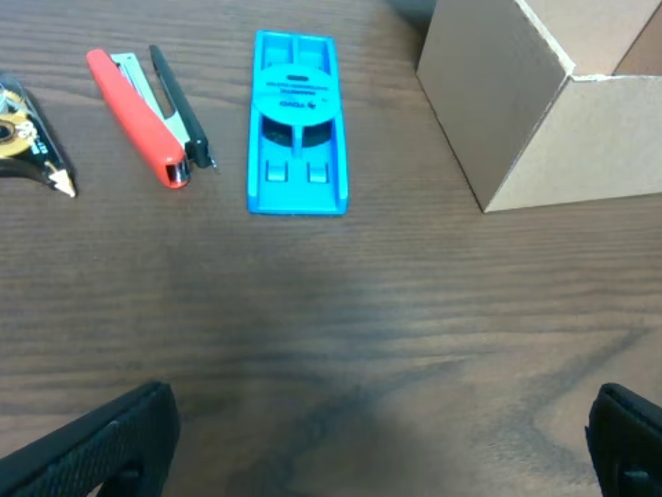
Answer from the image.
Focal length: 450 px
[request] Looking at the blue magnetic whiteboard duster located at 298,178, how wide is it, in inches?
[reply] 2.0 in
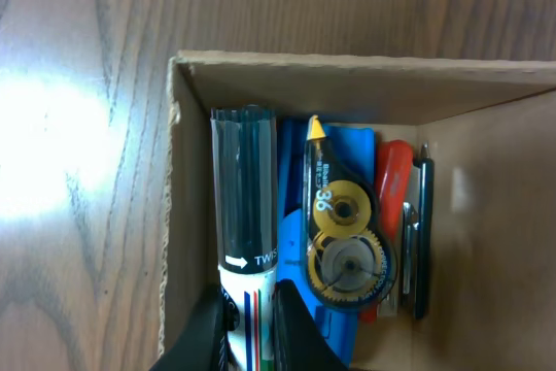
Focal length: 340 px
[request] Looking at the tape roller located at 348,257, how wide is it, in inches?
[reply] 1.5 in
